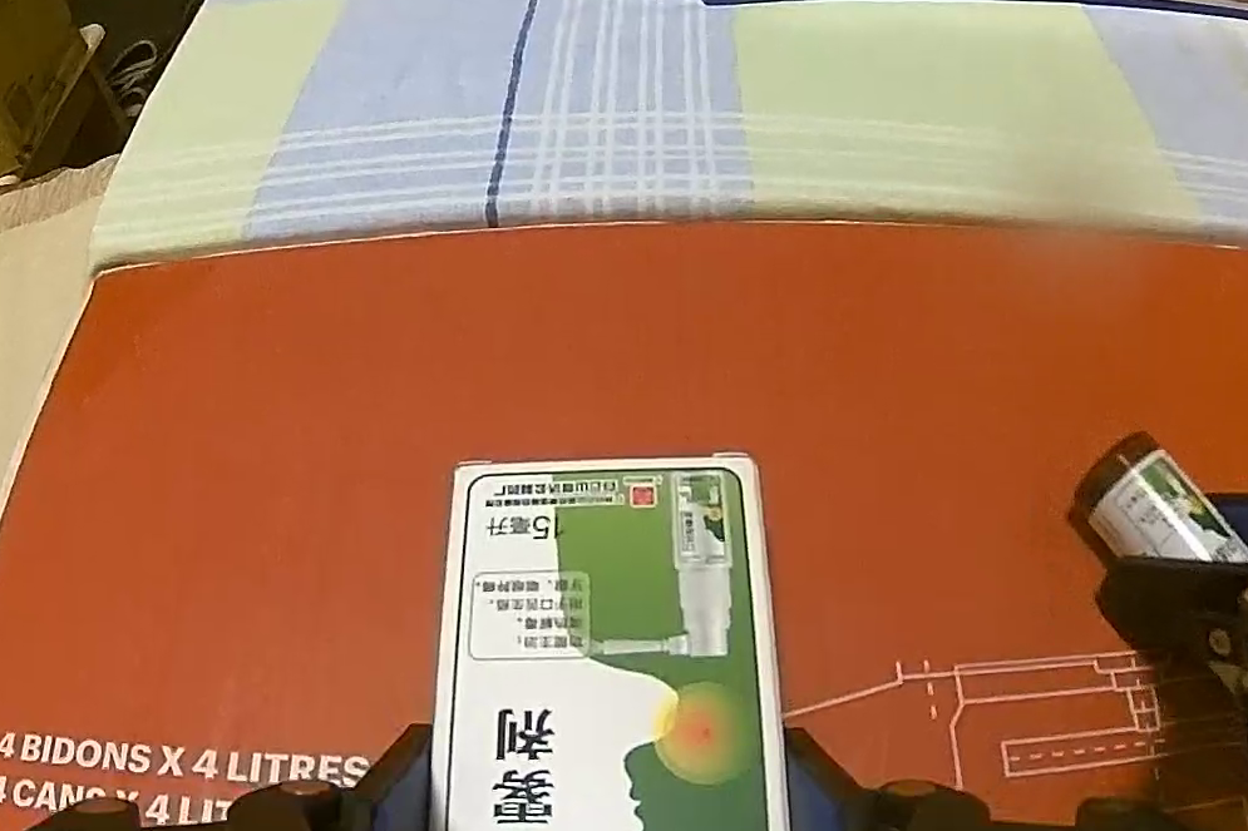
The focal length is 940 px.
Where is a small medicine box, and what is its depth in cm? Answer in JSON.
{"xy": [613, 713], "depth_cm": 13.9}
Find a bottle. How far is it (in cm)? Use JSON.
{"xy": [1155, 505], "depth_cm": 16.5}
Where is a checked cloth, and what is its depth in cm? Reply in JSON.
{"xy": [507, 38], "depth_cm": 29.0}
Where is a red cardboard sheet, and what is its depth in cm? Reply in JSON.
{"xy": [884, 376], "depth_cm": 21.5}
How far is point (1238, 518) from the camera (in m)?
0.16
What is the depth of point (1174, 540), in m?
0.16
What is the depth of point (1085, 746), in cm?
16.6
